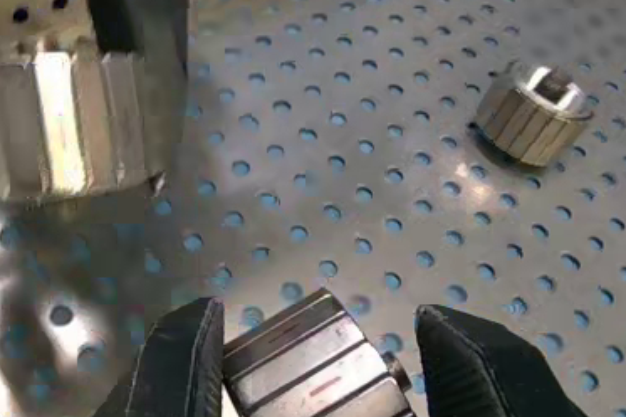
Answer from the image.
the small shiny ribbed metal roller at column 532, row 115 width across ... 0.033 metres
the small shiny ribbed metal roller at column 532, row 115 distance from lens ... 0.220 metres
